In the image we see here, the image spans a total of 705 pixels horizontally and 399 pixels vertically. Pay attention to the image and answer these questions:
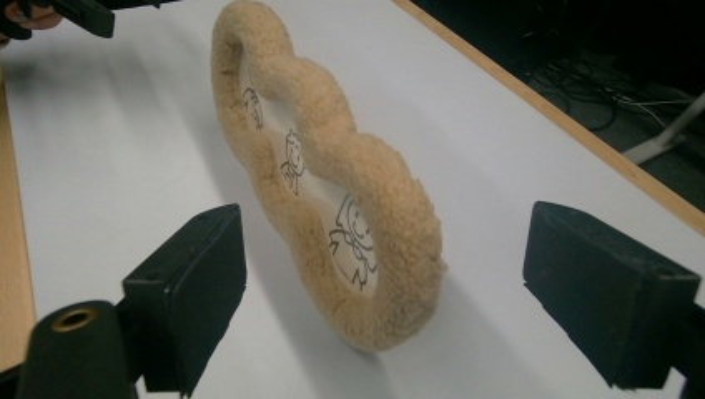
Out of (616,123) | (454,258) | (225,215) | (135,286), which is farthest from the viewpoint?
(616,123)

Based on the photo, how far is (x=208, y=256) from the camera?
7.5 cm

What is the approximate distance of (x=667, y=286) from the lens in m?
0.061

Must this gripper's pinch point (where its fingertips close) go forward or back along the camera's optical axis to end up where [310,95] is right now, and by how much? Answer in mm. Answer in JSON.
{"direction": "forward", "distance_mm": 94}

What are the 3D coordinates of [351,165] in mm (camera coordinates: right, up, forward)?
(0, 17, 179)

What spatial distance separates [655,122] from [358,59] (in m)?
1.691

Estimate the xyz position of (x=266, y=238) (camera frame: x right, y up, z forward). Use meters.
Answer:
(-0.068, -0.032, 0.291)

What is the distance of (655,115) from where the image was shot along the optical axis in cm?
154.5

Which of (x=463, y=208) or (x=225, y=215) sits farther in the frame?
(x=463, y=208)

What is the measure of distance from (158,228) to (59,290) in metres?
0.074

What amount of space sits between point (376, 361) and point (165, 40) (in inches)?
17.29

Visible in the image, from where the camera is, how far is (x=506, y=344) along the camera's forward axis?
25.8 centimetres

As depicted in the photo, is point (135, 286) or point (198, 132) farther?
point (198, 132)

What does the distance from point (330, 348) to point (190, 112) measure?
27.5cm

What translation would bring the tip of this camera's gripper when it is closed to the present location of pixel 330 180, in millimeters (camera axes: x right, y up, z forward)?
(-21, 17, 88)

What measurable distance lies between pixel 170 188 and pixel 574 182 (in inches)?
15.14

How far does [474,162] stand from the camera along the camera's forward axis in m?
0.367

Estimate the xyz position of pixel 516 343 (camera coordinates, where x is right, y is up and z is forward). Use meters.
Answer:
(0.119, -0.104, 0.260)

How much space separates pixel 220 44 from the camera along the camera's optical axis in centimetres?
30.5

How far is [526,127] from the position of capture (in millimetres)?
408

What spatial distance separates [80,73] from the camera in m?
0.388

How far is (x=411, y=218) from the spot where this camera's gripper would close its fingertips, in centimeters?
5.6

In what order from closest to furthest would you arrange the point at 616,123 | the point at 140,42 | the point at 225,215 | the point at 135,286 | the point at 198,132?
the point at 135,286
the point at 225,215
the point at 198,132
the point at 140,42
the point at 616,123

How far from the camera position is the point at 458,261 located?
0.295m

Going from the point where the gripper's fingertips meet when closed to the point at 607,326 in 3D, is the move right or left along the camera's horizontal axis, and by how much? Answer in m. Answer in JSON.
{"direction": "right", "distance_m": 0.041}

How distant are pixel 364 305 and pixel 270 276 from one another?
0.094 meters
